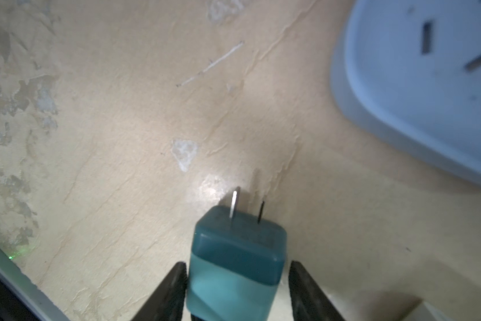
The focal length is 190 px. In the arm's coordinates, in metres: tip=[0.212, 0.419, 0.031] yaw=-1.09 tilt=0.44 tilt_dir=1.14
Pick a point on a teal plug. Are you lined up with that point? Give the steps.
Teal plug: at (239, 243)
Going straight down, the gripper lands at: (236, 276)
Offset right in the picture ≈ 0.004 m
Offset up in the picture ≈ 0.022 m
Picture right, in the arm's axes = (cos(yaw), sin(yaw)) = (cos(-1.09), sin(-1.09)) = (0.462, -0.887)
Picture up, in the arm's axes = (-sin(yaw), cos(yaw)) = (0.887, 0.462)
Move = offset right × picture right + offset up × picture up = 0.004 × (0.462, -0.887) + 0.022 × (0.887, 0.462) = (0.021, 0.007) m
Goal = tip + move = (0.212, 0.419) + (0.021, 0.007) = (0.233, 0.426) m
Length of the move = √(0.021² + 0.007²) = 0.022 m
Lined up (within 0.02 m)? 0.022 ≥ 0.02, so no
